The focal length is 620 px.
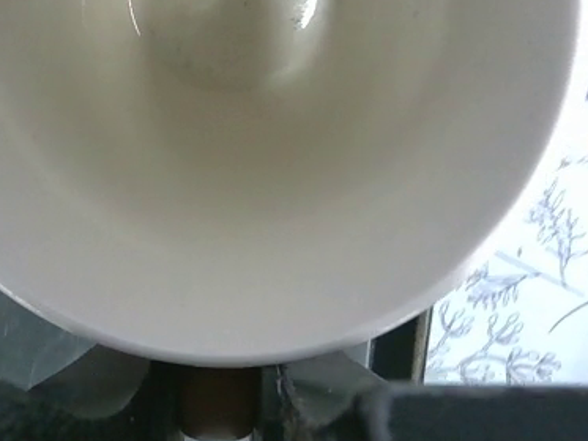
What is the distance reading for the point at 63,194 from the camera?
0.272 feet

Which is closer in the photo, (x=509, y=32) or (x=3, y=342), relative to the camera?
(x=509, y=32)

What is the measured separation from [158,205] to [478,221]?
44 millimetres

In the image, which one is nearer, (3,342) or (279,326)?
(279,326)

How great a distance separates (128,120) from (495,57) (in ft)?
0.20

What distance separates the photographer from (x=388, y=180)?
0.287ft

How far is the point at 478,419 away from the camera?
0.115 ft

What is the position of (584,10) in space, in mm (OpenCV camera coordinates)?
(32, -24, 72)

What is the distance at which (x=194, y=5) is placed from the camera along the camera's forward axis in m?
0.14

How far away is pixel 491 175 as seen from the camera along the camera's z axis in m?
0.08

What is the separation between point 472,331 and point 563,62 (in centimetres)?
22.9

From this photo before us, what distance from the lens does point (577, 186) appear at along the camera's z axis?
0.28 meters

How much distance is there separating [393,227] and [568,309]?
0.24 metres

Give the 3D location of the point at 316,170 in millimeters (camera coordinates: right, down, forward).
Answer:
(3, -8, 98)

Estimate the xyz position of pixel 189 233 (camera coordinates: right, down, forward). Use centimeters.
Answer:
(-1.5, 0.2, 8.7)

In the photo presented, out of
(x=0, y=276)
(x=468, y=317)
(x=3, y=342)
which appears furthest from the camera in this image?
(x=468, y=317)

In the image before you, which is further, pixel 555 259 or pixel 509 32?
pixel 555 259

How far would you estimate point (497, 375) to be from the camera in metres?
0.29

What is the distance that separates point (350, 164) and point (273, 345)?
0.103 feet

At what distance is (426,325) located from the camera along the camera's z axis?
255 mm

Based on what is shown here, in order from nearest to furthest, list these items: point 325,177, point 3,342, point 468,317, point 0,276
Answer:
point 0,276
point 325,177
point 3,342
point 468,317

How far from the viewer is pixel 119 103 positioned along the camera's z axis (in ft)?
0.35
